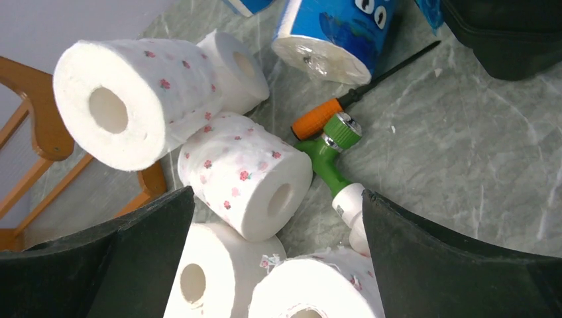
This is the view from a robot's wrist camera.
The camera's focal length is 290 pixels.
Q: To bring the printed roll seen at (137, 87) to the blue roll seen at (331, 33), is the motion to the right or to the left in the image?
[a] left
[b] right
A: b
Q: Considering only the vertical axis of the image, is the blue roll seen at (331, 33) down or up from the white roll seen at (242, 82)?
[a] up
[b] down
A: a
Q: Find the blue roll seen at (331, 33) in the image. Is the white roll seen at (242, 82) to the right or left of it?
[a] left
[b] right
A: a
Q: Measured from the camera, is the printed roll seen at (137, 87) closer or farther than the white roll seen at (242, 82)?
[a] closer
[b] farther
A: a
